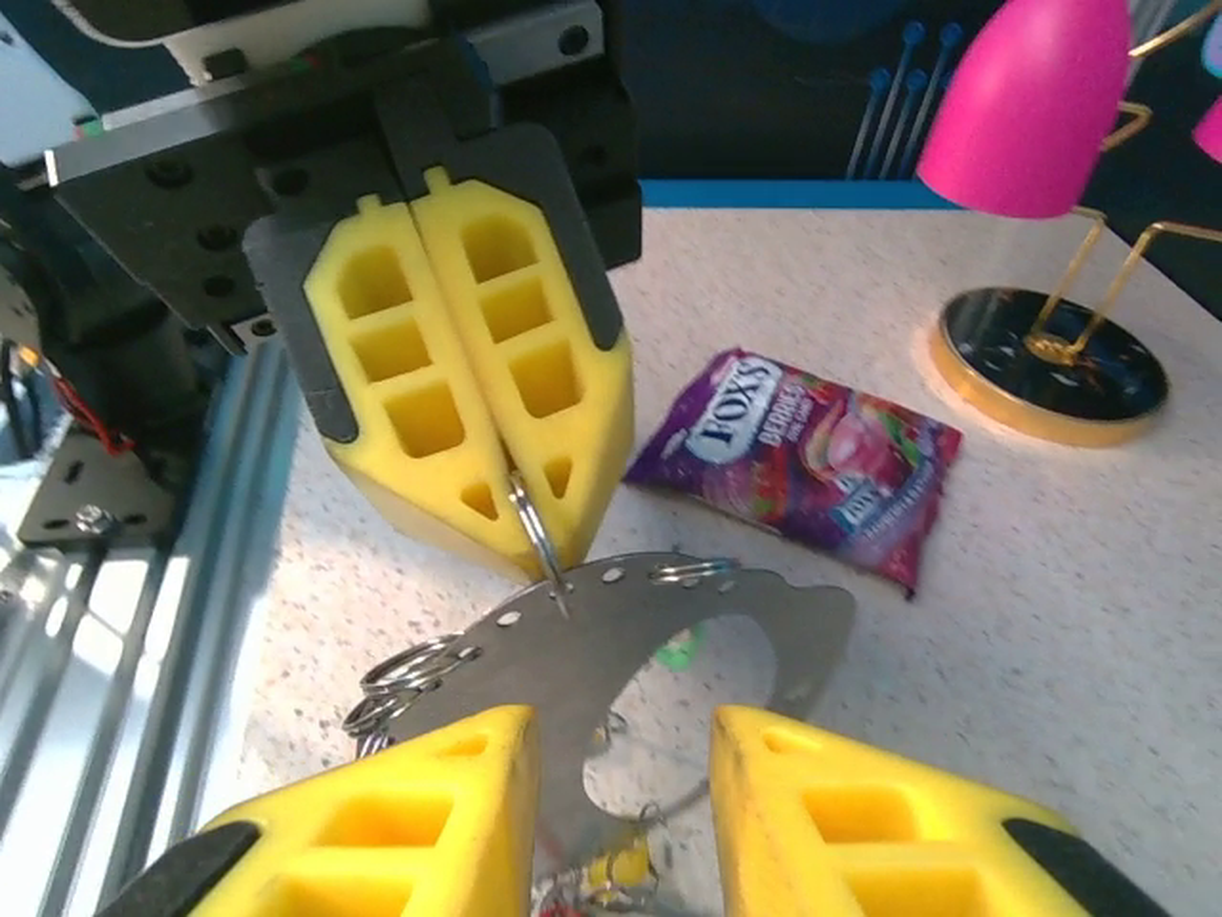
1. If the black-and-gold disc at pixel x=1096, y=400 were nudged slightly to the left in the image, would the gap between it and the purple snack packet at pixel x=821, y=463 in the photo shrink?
Yes
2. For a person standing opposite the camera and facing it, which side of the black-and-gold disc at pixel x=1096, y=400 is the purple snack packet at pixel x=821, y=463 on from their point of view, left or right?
Right
